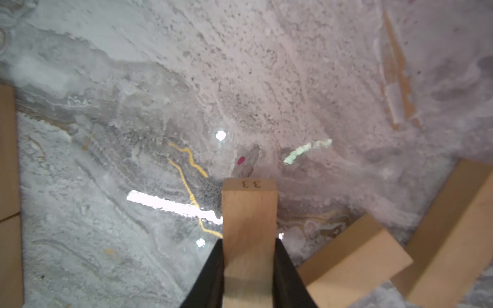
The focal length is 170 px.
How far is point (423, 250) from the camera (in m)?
0.092
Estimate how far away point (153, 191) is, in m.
0.104
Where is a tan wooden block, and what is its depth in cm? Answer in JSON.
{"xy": [358, 261], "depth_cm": 8.9}
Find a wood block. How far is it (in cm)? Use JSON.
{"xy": [249, 195], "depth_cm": 7.7}
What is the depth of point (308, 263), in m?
0.103
